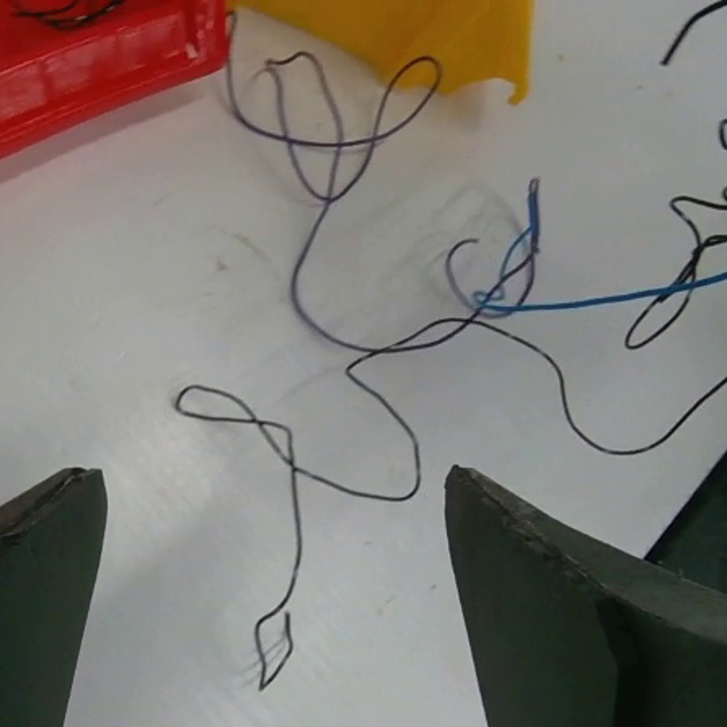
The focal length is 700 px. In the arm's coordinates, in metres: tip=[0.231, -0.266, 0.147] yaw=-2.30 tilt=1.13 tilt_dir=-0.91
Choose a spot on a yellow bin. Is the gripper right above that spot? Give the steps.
Yellow bin: at (465, 31)
Where the gripper would land: (147, 520)
Gap right in the image ≈ 0.116 m
Gap up in the image ≈ 0.205 m
Image right, in the arm's axes = (cos(yaw), sin(yaw)) = (cos(-2.30), sin(-2.30)) = (-0.666, -0.746)
Image up, in the arm's axes = (-sin(yaw), cos(yaw)) = (0.746, -0.666)
Move = gap right * image right + gap up * image up = 0.116 * (-0.666, -0.746) + 0.205 * (0.746, -0.666) = (0.076, -0.223) m
Goal = tip + move = (0.231, -0.266) + (0.076, -0.223) = (0.307, -0.489) m
Length of the move = sqrt(0.076^2 + (-0.223)^2) = 0.236 m
Lined up (within 0.02 m)? 0.236 >= 0.02, so no
